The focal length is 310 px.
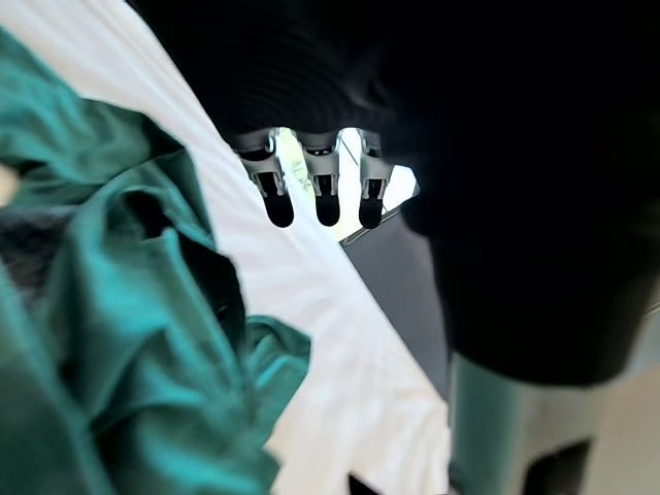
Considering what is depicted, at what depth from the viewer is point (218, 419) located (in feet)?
0.673

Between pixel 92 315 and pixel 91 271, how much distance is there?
25 millimetres

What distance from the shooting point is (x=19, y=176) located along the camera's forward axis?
18.2 centimetres

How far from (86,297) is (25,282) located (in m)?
0.023

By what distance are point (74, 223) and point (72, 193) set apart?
5.7 centimetres

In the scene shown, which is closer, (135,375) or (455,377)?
(455,377)

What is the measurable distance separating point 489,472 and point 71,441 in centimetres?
13.0

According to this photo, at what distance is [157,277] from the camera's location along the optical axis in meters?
0.207

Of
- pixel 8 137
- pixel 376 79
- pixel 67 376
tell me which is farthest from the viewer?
pixel 8 137

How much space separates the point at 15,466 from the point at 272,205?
13.1 cm

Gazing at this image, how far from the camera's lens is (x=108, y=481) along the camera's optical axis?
0.123 m

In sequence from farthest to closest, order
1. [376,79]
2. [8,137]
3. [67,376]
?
[8,137]
[67,376]
[376,79]

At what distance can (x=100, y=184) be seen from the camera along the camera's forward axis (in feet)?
0.758

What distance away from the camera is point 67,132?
0.744 ft

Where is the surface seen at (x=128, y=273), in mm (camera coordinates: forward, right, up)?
(181, -122, -10)

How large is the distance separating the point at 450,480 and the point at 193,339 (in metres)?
0.183

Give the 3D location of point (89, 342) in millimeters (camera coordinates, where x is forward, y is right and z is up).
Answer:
(135, -108, -37)

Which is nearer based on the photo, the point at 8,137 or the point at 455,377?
the point at 455,377

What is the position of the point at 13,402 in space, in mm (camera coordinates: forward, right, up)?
(99, -105, -47)

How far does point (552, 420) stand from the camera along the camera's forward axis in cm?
6.6

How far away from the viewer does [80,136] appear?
23.5 cm

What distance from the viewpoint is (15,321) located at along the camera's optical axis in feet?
0.376
